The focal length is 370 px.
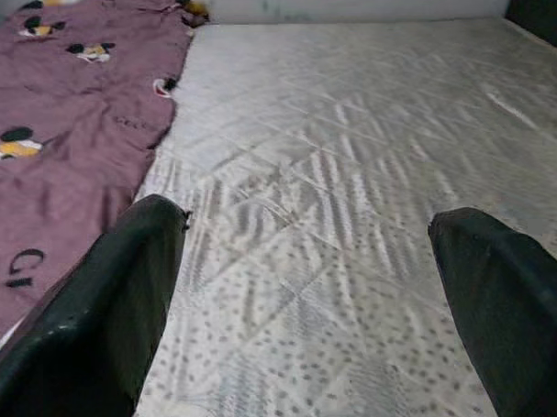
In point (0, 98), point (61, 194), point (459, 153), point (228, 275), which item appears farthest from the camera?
point (0, 98)

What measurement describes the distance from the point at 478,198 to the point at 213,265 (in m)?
0.447

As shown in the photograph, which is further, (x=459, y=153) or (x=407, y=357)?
(x=459, y=153)

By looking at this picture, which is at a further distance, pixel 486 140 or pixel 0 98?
pixel 0 98

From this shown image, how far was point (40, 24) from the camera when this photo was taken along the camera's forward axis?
3.745ft

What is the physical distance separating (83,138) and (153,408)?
547mm

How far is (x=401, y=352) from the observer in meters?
0.430

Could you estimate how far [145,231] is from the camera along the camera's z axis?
7.6 centimetres

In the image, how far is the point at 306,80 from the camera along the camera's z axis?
37.92 inches

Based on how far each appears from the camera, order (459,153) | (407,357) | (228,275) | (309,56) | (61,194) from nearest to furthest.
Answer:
(407,357), (228,275), (61,194), (459,153), (309,56)

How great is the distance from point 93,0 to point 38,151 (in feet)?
2.576

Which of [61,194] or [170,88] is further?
[170,88]

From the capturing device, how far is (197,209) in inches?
24.00

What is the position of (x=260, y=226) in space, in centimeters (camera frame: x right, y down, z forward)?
(-2.8, 2.8, 57.9)

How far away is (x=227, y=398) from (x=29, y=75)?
95.8 centimetres

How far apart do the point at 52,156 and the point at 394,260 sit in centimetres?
62.9

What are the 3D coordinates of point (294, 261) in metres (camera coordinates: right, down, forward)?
(0.022, 0.075, 0.527)

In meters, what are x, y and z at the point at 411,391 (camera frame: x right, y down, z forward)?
(0.140, 0.193, 0.398)

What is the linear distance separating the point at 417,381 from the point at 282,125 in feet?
1.817

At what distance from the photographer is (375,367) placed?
16.45 inches

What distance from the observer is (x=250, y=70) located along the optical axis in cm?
101.5

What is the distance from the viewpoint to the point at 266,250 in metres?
0.544

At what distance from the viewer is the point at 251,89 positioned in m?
0.925
